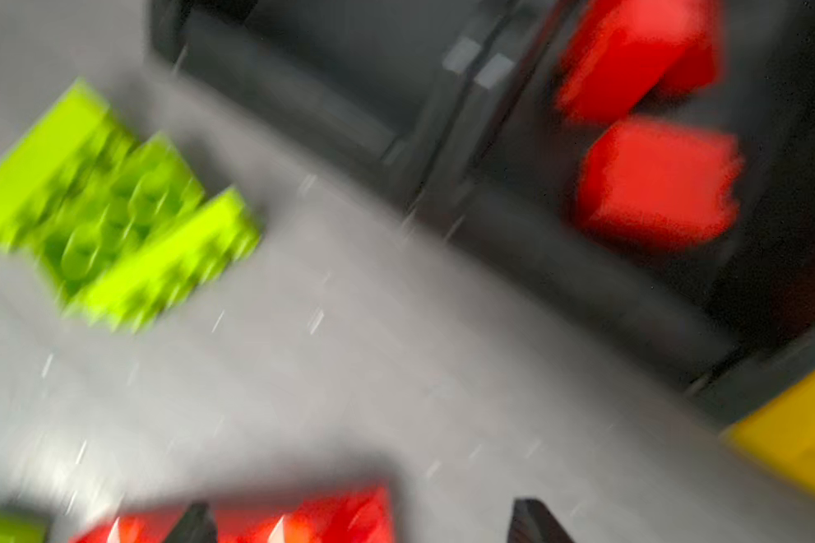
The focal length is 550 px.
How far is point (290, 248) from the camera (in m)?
0.230
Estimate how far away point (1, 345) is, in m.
0.232
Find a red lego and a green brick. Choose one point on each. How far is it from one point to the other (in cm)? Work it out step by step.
Red lego: pixel (657, 174), depth ≈ 18.1 cm
Green brick: pixel (185, 257), depth ≈ 20.1 cm
Offset in the image plane ≈ 16.4 cm
Depth offset = 20.1 - 18.1 = 2.0 cm
Straight-line distance = sqrt(offset in the image plane^2 + depth offset^2) = sqrt(16.4^2 + 2.0^2) = 16.5 cm
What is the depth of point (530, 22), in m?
0.151
